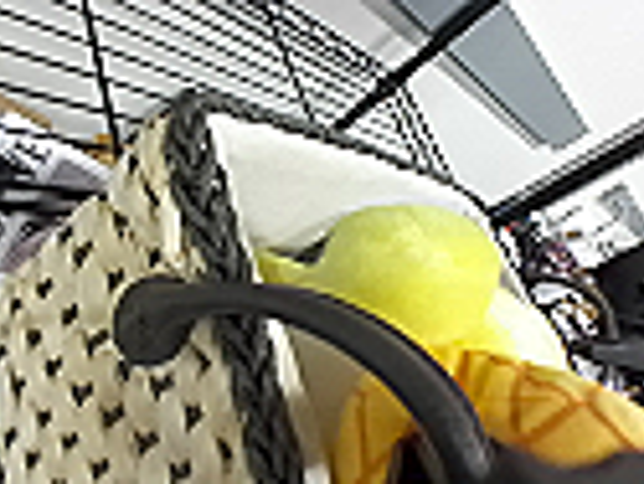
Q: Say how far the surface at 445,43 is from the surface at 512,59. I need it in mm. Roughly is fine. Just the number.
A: 221
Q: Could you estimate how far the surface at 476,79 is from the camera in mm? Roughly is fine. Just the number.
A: 983
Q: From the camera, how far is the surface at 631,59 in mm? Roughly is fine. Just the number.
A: 1177
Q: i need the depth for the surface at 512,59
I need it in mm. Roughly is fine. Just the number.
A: 956
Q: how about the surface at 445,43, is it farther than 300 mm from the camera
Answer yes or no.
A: yes
